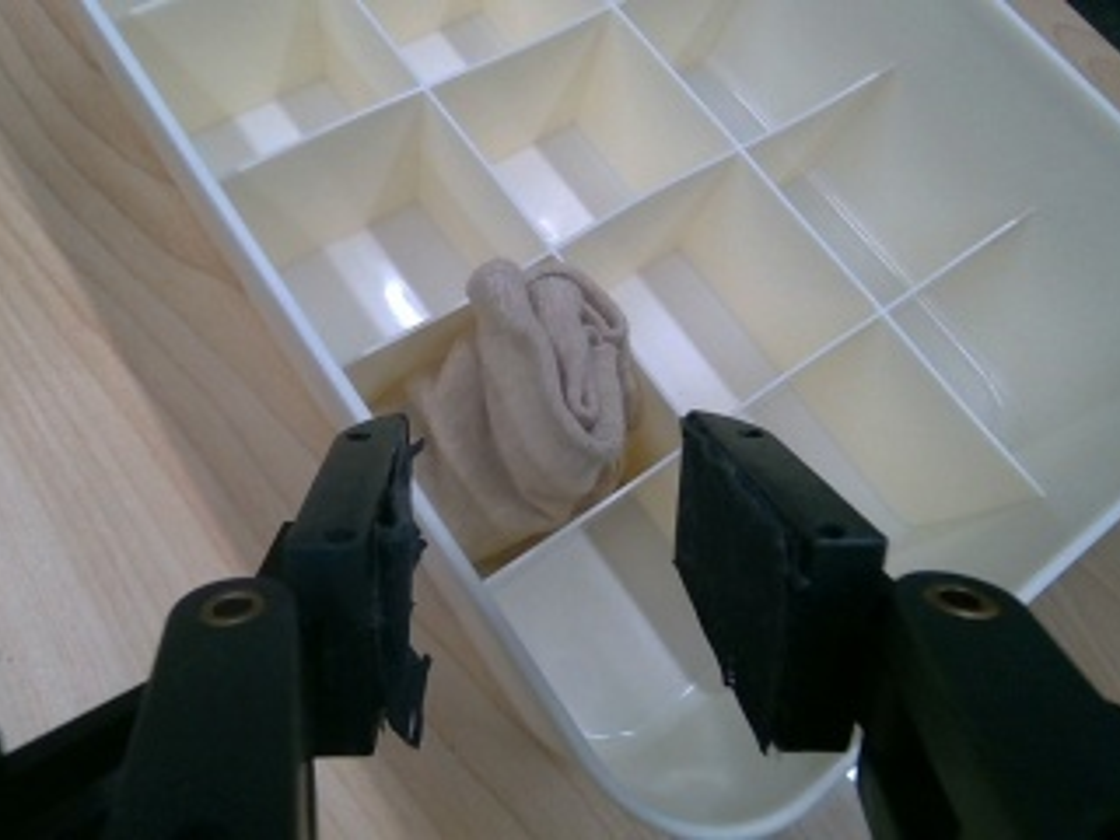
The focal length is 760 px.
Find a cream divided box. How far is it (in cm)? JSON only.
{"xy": [901, 253], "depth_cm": 24.6}
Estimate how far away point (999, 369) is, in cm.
23.4
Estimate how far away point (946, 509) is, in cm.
20.5
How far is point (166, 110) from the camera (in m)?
0.153
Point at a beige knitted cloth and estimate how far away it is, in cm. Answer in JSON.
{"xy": [523, 411], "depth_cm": 15.7}
